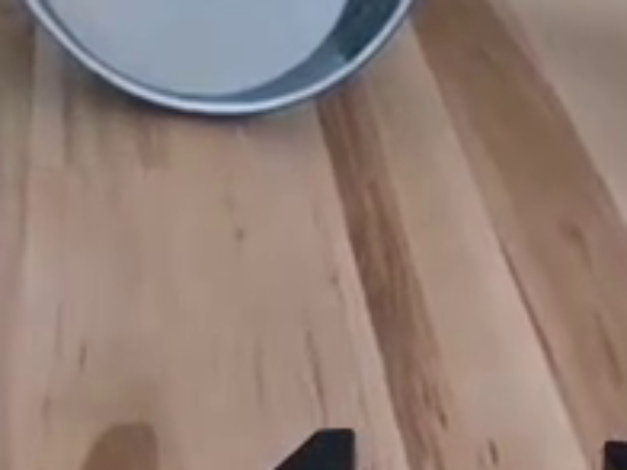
The estimated depth of the spot at <270, 401> from the camera is 24.8 centimetres.
The depth at the spot at <132, 270> is 27.4 centimetres.
Relative to the camera, the spot at <593, 407> sits at a depth of 25.7 centimetres.
Between the spot at <609, 279> and the spot at <615, 87>, the lens is nearest to the spot at <609, 279>.
